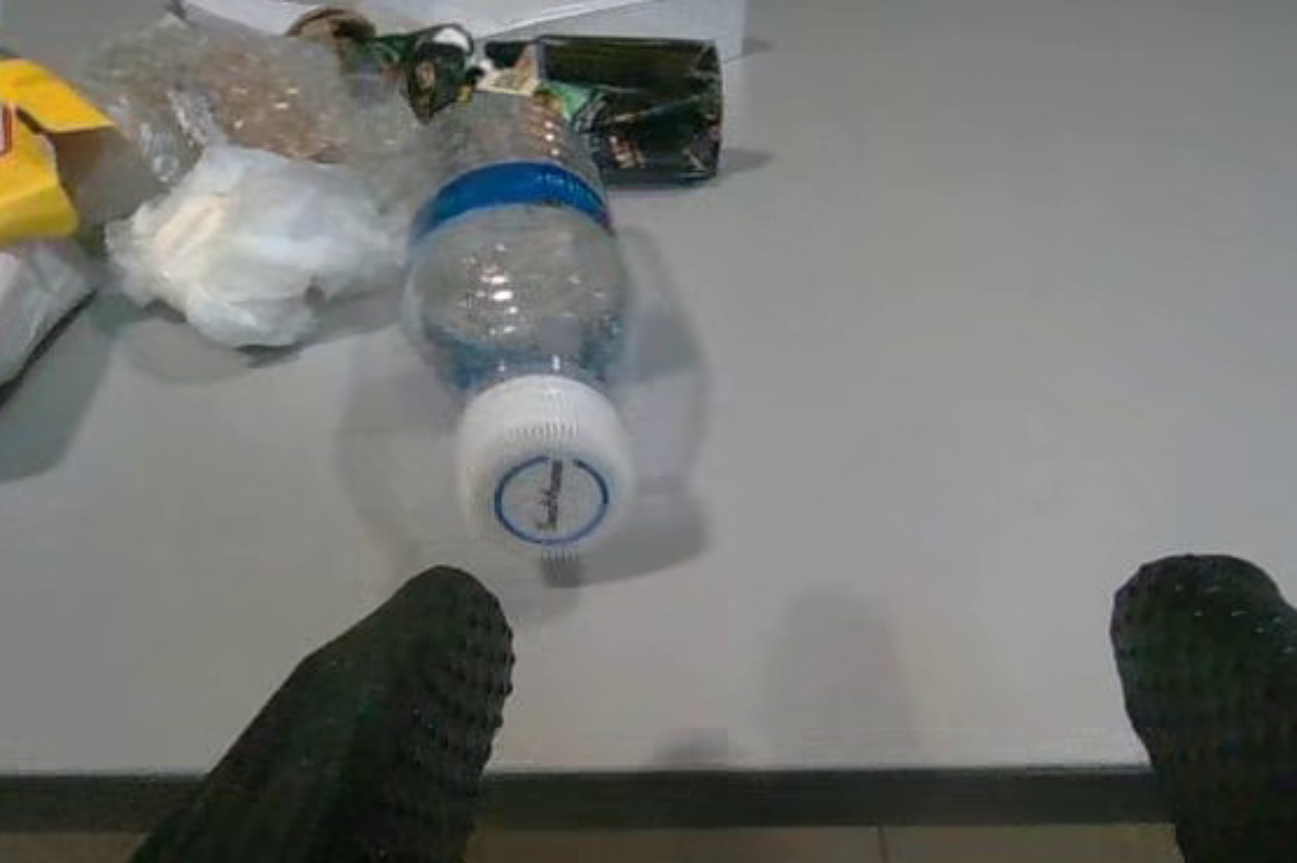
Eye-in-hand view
If this photo were mirrored horizontally, which would appear on the left, the dark wrapper or the white tissue wad?
the dark wrapper
If this photo were flipped vertically, which side of the white tissue wad would the dark wrapper appear on, left or right?
right
With a gradient filter shading the upper part of the frame, which of the white tissue wad or the dark wrapper receives heavier shading?
the dark wrapper
If a level laser beam moves upward across the image from its bottom, which of the dark wrapper or the white tissue wad does it cross first?
the white tissue wad
